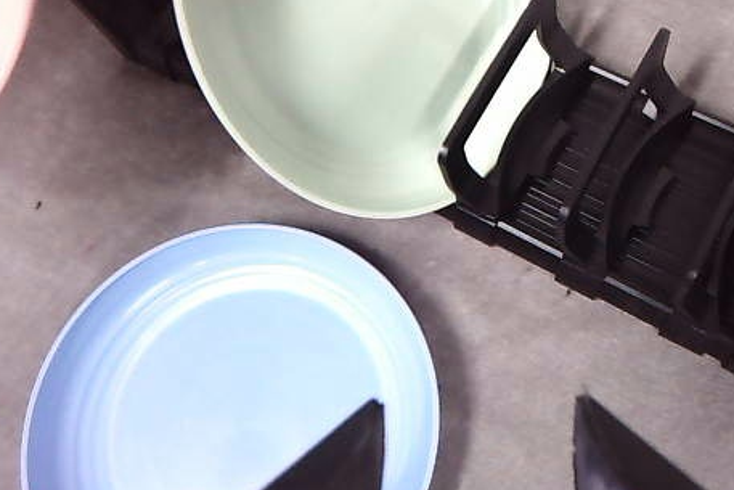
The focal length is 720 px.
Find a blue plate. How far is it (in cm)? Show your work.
Position in the image: (228, 347)
Edge pixels: (27, 423), (437, 400)
Apparent size = √((437 - 27)² + (423 - 400)²) = 411 px
Physical size ≈ 19.6 cm
Depth = focal length × physical size / apparent size = 720 × 19.6 / 411 = 34.3 cm
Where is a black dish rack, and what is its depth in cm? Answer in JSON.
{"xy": [689, 219], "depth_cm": 37.5}
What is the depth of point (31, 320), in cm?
39.2
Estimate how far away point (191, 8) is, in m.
0.28
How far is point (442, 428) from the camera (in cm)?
36.0
